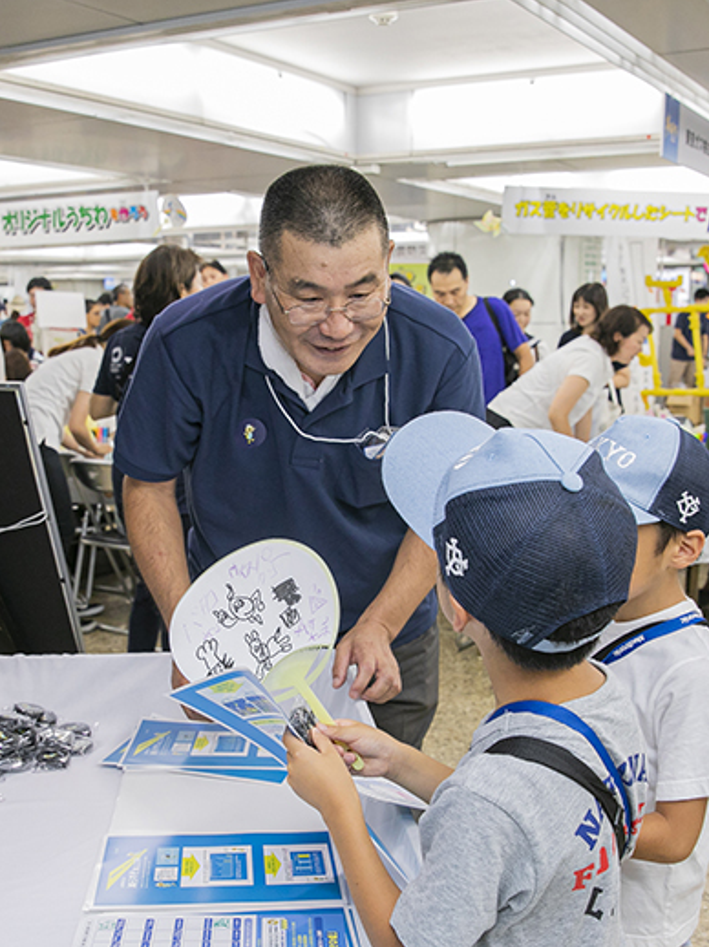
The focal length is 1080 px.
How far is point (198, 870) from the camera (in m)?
1.228
